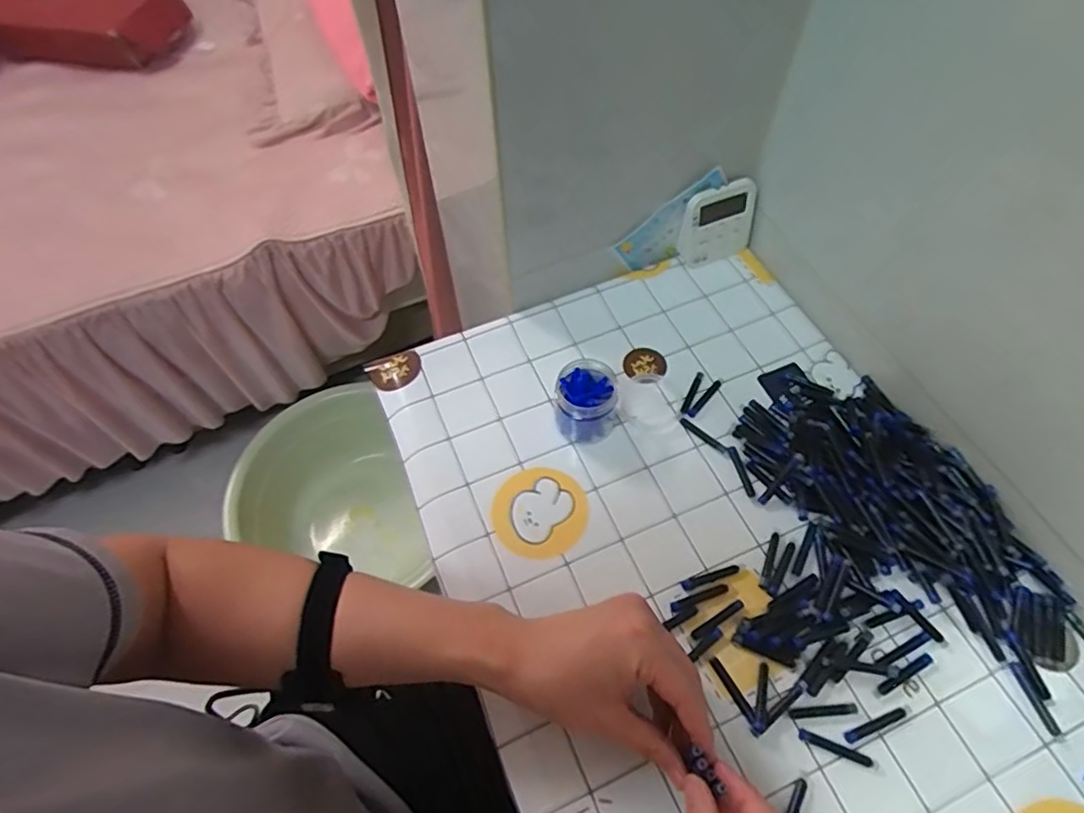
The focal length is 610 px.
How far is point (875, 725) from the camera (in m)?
0.415
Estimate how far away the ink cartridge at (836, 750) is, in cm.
40.9
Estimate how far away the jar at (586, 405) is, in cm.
51.8
